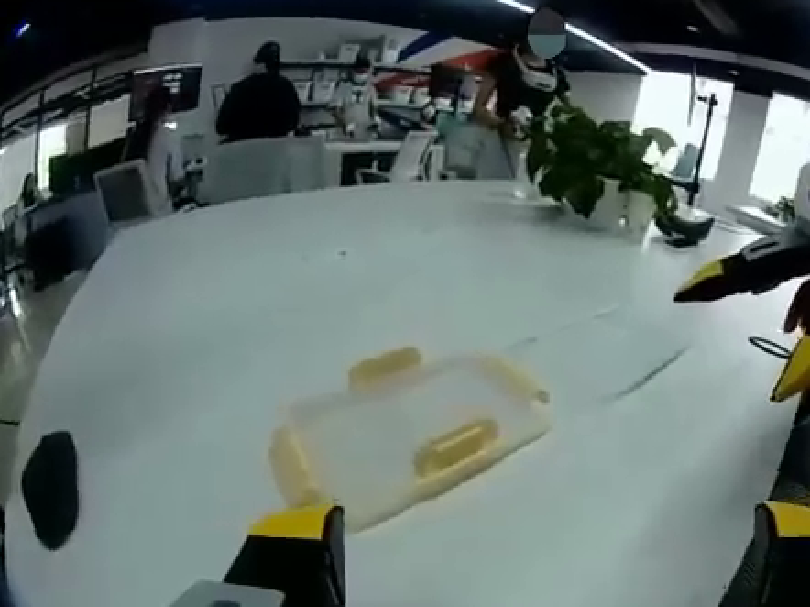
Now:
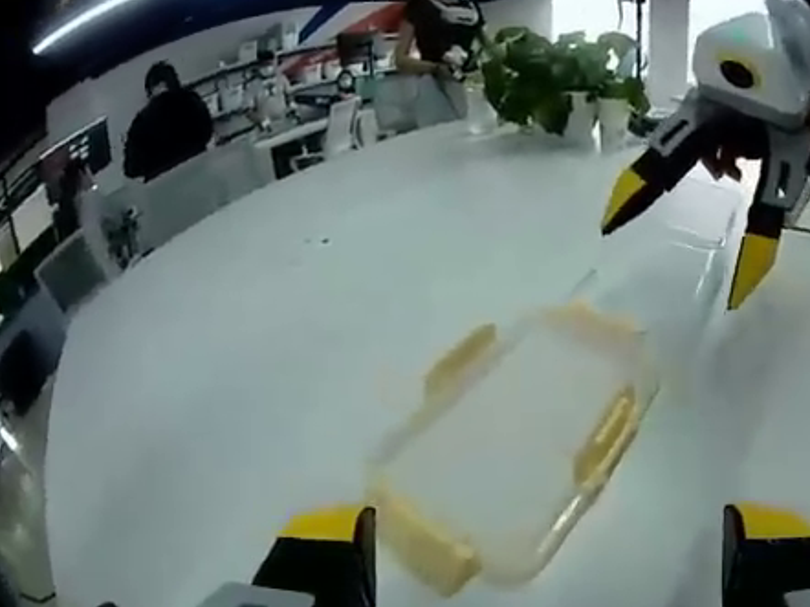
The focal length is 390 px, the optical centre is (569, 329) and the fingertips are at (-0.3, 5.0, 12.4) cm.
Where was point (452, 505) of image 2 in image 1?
[331, 464]
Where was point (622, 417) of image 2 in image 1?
[473, 440]
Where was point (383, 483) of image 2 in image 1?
[290, 432]
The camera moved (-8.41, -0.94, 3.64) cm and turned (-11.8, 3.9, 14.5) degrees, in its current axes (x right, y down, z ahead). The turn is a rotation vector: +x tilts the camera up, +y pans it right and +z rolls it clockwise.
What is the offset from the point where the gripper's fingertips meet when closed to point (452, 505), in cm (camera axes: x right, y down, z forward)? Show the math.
Same point in image 1: (331, 464)
Lens distortion: too large to triangulate
Depth ≈ 17.3 cm
Right of the camera ≈ -5.8 cm
Down from the camera ≈ 8.7 cm
Offset = (right, down, depth) - fingertips = (-5.8, 8.7, 17.3) - (-0.3, 5.0, 12.4) = (-5.5, 3.7, 4.9) cm
Would the fingertips close on that exact spot? no
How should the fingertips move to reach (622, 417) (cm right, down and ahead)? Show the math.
Same point in image 1: (473, 440)
Lens distortion: small
With the camera's turn undone = (473, 440) rotated by (11.8, -3.9, -14.5) degrees = (470, 382)
Parallax in x = 470 - 622 = -152 px
Pixels from centre = 470 - 569 = -99 px
Depth = (focal length × move right - pixels from centre × move ahead) / parallax = (390 × (-8.41) - (-99) × 3.64) / (-152) = (-3279.9 - (-360.36)) / (-152) = -2919.54 / (-152) = 19.2 cm
Right of the camera = (x - centre x) × depth / focal length = (622 - 569) × 19.2 / 390 = 2.6 cm
Down from the camera = (y - centre y) × depth / focal length = (417 - 329) × 19.2 / 390 = 4.3 cm
Offset = (right, down, depth) - fingertips = (2.6, 4.3, 19.2) - (-0.3, 5.0, 12.4) = (2.9, -0.7, 6.8) cm
Would the fingertips close on that exact spot? no
